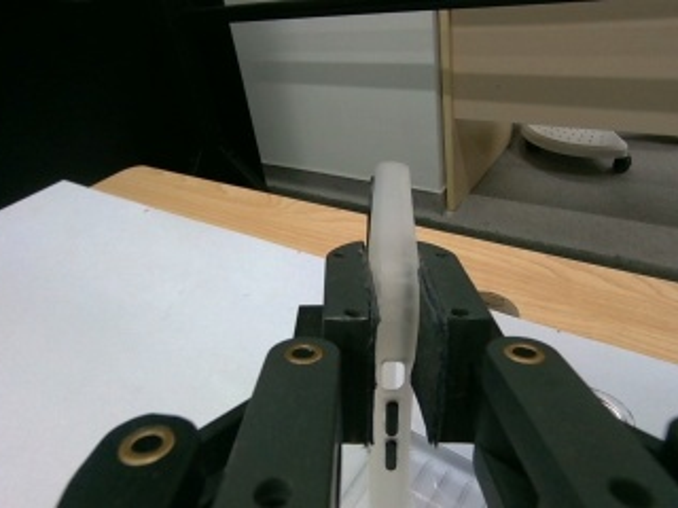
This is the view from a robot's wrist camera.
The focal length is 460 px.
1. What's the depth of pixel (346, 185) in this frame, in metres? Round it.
1.72 metres.
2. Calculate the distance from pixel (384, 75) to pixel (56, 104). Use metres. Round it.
0.91 metres.
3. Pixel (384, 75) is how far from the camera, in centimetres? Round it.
138 centimetres.
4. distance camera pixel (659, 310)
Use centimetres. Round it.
29 centimetres.
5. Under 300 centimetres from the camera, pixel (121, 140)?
Yes.
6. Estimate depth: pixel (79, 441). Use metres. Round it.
0.26 metres.
